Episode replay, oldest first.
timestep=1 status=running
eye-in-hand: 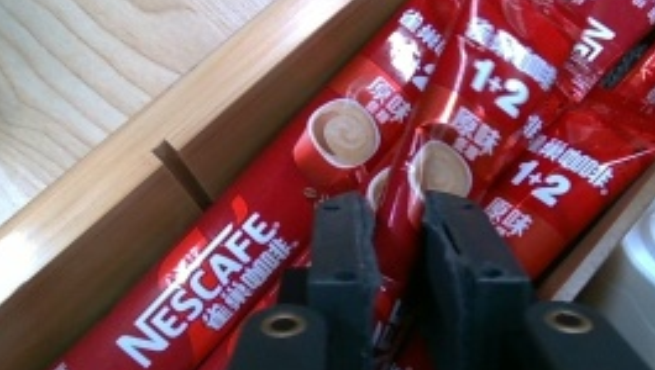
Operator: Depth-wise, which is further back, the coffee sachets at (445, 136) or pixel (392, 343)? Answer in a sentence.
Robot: That would be the coffee sachets at (445, 136).
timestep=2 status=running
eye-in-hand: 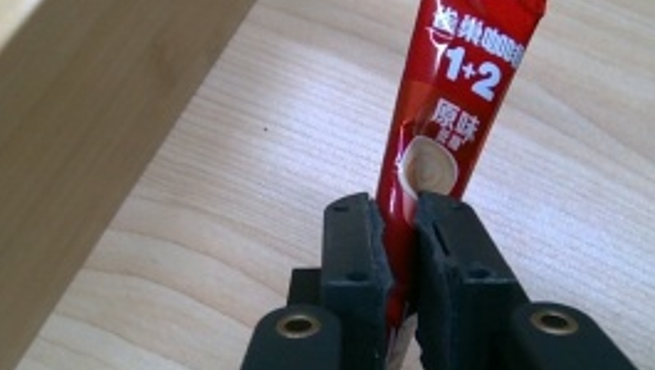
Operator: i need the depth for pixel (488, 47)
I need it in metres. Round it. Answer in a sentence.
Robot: I'd estimate 0.09 m.
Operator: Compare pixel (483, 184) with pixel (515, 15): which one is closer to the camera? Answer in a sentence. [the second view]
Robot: Pretty sure it's pixel (515, 15).
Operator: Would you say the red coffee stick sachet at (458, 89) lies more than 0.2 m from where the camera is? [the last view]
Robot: No
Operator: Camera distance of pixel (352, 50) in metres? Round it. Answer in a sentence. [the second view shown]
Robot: Pixel (352, 50) sits about 0.20 m away.
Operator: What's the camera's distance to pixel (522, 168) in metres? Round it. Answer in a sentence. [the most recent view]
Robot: It's roughly 0.18 m from the lens.
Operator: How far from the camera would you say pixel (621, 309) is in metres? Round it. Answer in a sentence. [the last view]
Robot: Its depth is about 0.16 m.
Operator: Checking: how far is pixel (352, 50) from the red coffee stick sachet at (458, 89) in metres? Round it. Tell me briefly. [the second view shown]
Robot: Around 0.11 m, point to point.
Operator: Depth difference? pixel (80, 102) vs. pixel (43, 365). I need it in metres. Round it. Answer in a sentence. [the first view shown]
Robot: It's 0.07 m deeper.
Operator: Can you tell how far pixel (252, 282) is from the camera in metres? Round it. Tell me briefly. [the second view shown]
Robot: 0.17 m.
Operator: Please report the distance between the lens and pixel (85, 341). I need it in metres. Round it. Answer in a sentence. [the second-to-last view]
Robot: I'd estimate 0.11 m.
